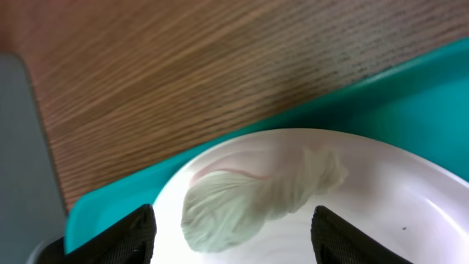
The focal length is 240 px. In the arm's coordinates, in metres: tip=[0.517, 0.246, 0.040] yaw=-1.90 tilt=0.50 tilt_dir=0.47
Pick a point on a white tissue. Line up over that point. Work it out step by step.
White tissue: pixel (233, 201)
Where the gripper would land: (250, 197)
Error right in the image ≈ -0.009 m
Error up in the image ≈ -0.003 m
Image right, in the arm's axes = (cos(yaw), sin(yaw)) = (cos(-1.90), sin(-1.90)) = (-0.323, -0.946)
Image up, in the arm's axes = (-sin(yaw), cos(yaw)) = (0.946, -0.323)
Move = error right × image right + error up × image up = -0.009 × (-0.323, -0.946) + (-0.003) × (0.946, -0.323) = (0.000, 0.009) m
New position = tip + move = (0.517, 0.246) + (0.000, 0.009) = (0.517, 0.255) m
Length of the move = √(0.000² + 0.009²) = 0.009 m
Lined up to begin with (within 0.02 m)? 0.009 < 0.02, so yes
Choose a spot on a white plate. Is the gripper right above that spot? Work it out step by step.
White plate: pixel (401, 198)
Where the gripper would land: (250, 197)
Error right in the image ≈ 0.065 m
Error up in the image ≈ 0.005 m
Image right, in the arm's axes = (cos(yaw), sin(yaw)) = (cos(-1.90), sin(-1.90)) = (-0.323, -0.946)
Image up, in the arm's axes = (-sin(yaw), cos(yaw)) = (0.946, -0.323)
Move = error right × image right + error up × image up = 0.065 × (-0.323, -0.946) + 0.005 × (0.946, -0.323) = (-0.016, -0.063) m
New position = tip + move = (0.517, 0.246) + (-0.016, -0.063) = (0.501, 0.183) m
Length of the move = √((-0.016)² + (-0.063)²) = 0.065 m
Lined up (within 0.02 m)? 0.065 ≥ 0.02, so no
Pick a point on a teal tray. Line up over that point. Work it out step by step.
Teal tray: pixel (403, 108)
Where the gripper would land: (250, 197)
Error right in the image ≈ 0.066 m
Error up in the image ≈ 0.044 m
Image right, in the arm's axes = (cos(yaw), sin(yaw)) = (cos(-1.90), sin(-1.90)) = (-0.323, -0.946)
Image up, in the arm's axes = (-sin(yaw), cos(yaw)) = (0.946, -0.323)
Move = error right × image right + error up × image up = 0.066 × (-0.323, -0.946) + 0.044 × (0.946, -0.323) = (0.020, -0.077) m
New position = tip + move = (0.517, 0.246) + (0.020, -0.077) = (0.537, 0.169) m
Length of the move = √(0.020² + (-0.077)²) = 0.080 m
Lined up to begin with (within 0.02 m)? 0.080 ≥ 0.02, so no
